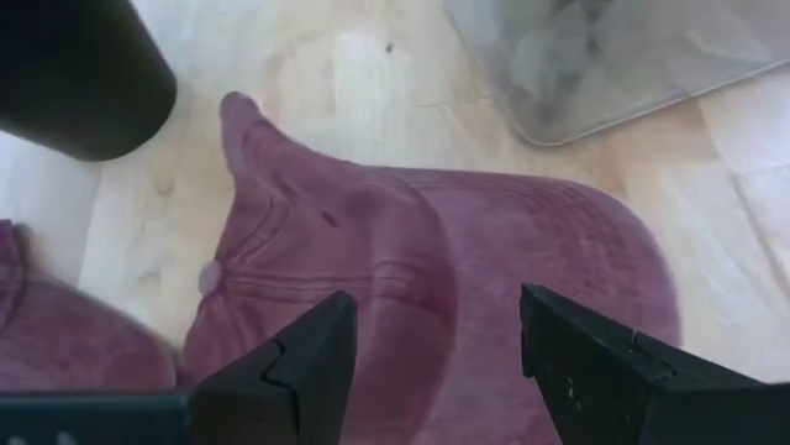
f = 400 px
**Question:** How much up or down, in gripper terms, separates the jaws' aim from the maroon cap seen at (75, 347)? Report lengths in inches. Count down as positive.
**Answer:** 2.4

**Question:** Horizontal alignment with the maroon cap seen at (75, 347) requires moving which way, left or right?
**Answer:** left

**Question:** The maroon cap seen at (75, 347): still ahead of the fingertips after they advance 5.2in in the direction they face? Return a boolean.
**Answer:** false

